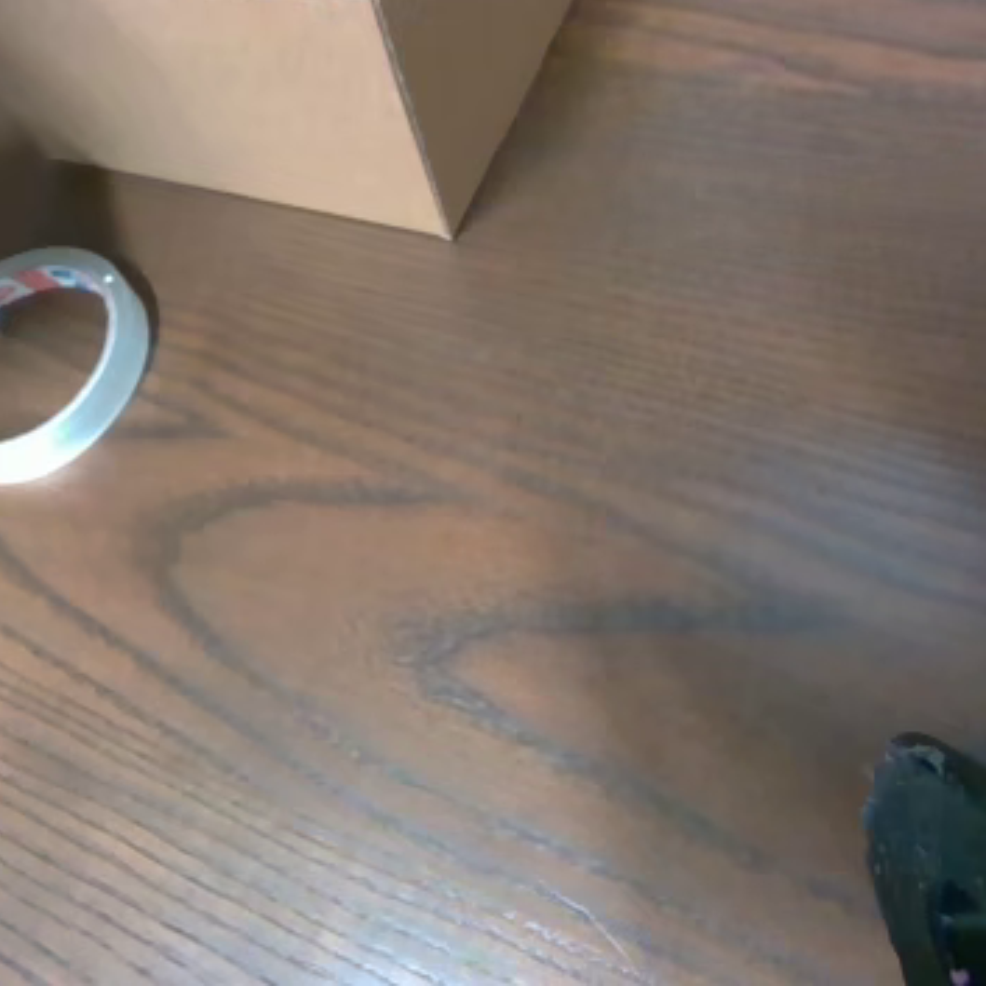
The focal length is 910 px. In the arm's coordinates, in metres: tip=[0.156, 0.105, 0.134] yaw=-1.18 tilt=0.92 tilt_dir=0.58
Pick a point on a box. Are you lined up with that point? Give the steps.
Box: at (319, 93)
Where the gripper would land if lowered vertically: (563, 883)
Error right in the image ≈ -0.053 m
Error up in the image ≈ 0.216 m
Image right, in the arm's axes = (cos(yaw), sin(yaw)) = (cos(-1.18), sin(-1.18)) = (0.381, -0.925)
Image up, in the arm's axes = (-sin(yaw), cos(yaw)) = (0.925, 0.381)
Move = error right · image right + error up · image up = -0.053 · (0.381, -0.925) + 0.216 · (0.925, 0.381) = (0.180, 0.131) m
Goal = tip + move = (0.156, 0.105) + (0.180, 0.131) = (0.336, 0.236) m
Distance to move = √(0.180² + 0.131²) = 0.223 m
Lined up (within 0.02 m)? 0.223 ≥ 0.02, so no
